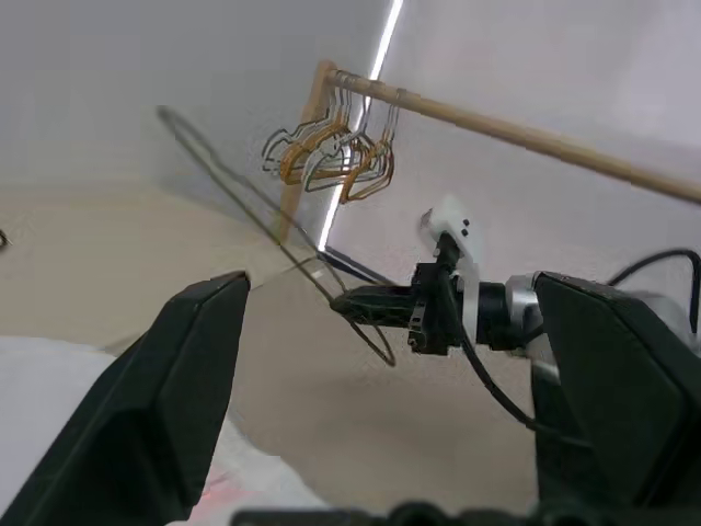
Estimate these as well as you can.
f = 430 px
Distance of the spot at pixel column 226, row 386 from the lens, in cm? 8.7 cm, roughly.
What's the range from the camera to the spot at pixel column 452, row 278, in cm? It's 31.5 cm away.
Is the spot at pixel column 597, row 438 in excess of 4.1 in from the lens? nope
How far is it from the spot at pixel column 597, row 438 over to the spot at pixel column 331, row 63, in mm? I'd say 796 mm.
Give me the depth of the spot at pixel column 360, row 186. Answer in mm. 809 mm, roughly.
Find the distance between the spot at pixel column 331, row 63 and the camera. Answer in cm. Its depth is about 76.6 cm.
